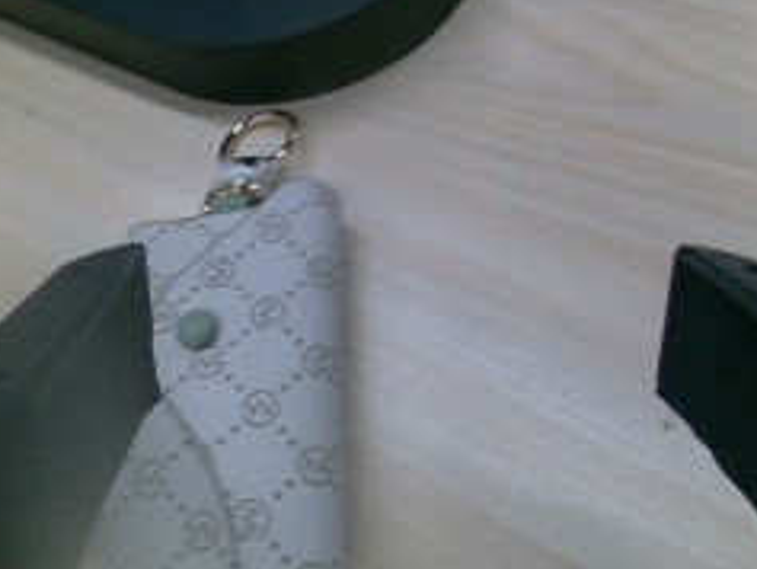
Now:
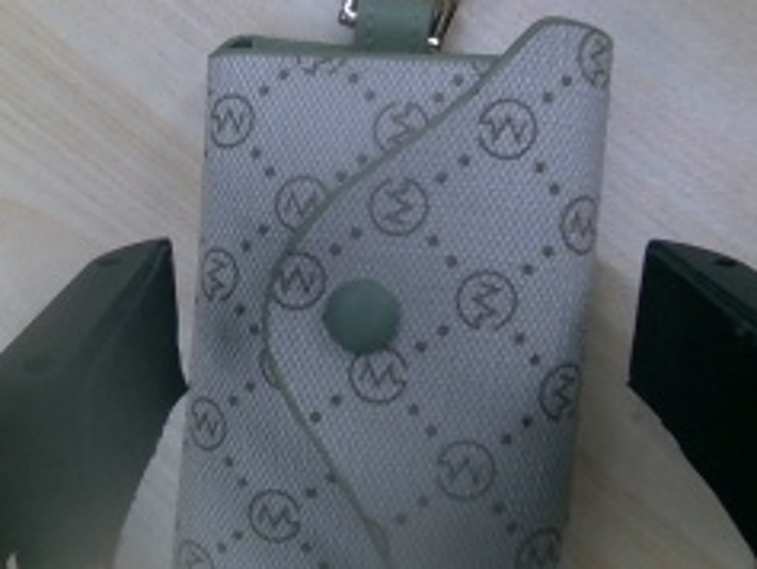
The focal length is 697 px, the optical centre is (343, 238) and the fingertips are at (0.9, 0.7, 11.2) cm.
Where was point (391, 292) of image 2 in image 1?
[213, 315]
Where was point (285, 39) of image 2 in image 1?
[172, 226]
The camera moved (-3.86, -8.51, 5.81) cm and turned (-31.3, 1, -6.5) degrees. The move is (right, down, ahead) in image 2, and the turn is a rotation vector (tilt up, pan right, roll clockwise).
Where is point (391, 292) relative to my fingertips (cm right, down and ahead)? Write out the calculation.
In image 1: (213, 315)
Lens distortion: small
With the camera's turn undone = (213, 315) rotated by (31.3, -1, 6.5) degrees = (201, -105)
Shift in y = -105 - 292 = -397 px
Pixels from centre = -105 - 238 = -343 px
Depth = (focal length · move down - pixels from centre · move ahead) / shift = (697 · (-8.51) - (-343) · 5.81) / (-397) = (-5931.47 - (-1992.83)) / (-397) = -3938.64 / (-397) = 9.9 cm
Right of the camera = (x - centre x) · depth / focal length = (391 - 343) · 9.9 / 697 = 0.7 cm
Down from the camera = (y - centre y) · depth / focal length = (292 - 238) · 9.9 / 697 = 0.8 cm
From the fingertips = (right, down, depth) - fingertips = (0.7, 0.8, 9.9) - (0.9, 0.7, 11.2) = (-0.2, 0.1, -1.3) cm
Would the fingertips close on that exact spot? yes
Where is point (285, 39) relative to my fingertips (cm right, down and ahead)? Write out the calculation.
In image 1: (172, 226)
Lens distortion: small
With the camera's turn undone = (172, 226) rotated by (31.3, -1, 6.5) degrees = (152, -229)
Shift in y = -229 - 39 = -268 px
Pixels from centre = -229 - 238 = -467 px
Depth = (focal length · move down - pixels from centre · move ahead) / shift = (697 · (-8.51) - (-467) · 5.81) / (-268) = (-5931.47 - (-2713.27)) / (-268) = -3218.2 / (-268) = 12.0 cm
Right of the camera = (x - centre x) · depth / focal length = (285 - 343) · 12.0 / 697 = -1.0 cm
Down from the camera = (y - centre y) · depth / focal length = (39 - 238) · 12.0 / 697 = -3.4 cm
From the fingertips = (right, down, depth) - fingertips = (-1.0, -3.4, 12.0) - (0.9, 0.7, 11.2) = (-1.9, -4.1, 0.8) cm
Would the fingertips close on that exact spot? no
